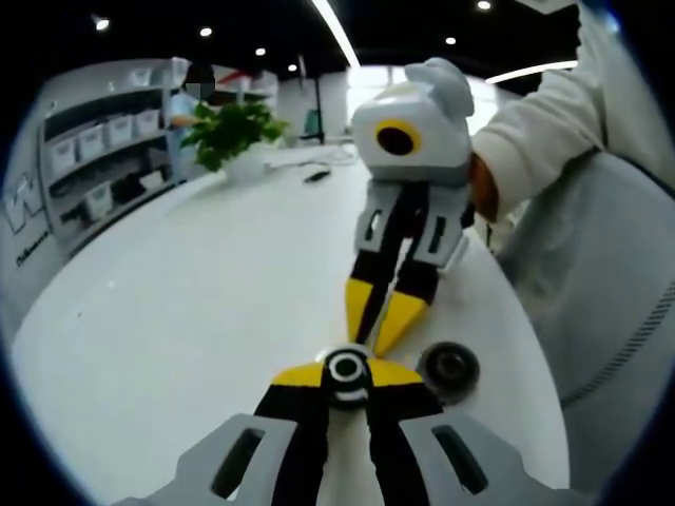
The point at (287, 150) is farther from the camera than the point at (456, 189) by 134.5 cm.
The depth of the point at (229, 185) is 68.7 cm.
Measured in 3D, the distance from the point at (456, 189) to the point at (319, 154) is 109.3 cm.
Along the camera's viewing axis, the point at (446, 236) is 13.2 cm out.
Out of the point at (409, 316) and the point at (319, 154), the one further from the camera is the point at (319, 154).
